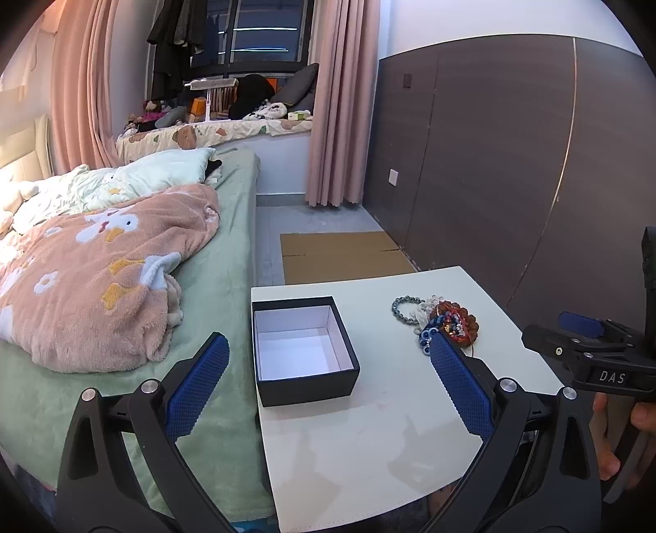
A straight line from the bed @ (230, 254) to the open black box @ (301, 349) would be 287 mm long.
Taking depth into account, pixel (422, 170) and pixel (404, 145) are 241 mm apart.
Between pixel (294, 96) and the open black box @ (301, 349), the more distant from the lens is pixel (294, 96).
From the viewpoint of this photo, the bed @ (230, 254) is 507 mm away.
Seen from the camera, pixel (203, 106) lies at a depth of 1398 mm.
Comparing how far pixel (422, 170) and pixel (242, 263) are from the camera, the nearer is pixel (242, 263).
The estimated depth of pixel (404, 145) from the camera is 1300 mm.
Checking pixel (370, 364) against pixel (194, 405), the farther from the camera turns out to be pixel (370, 364).
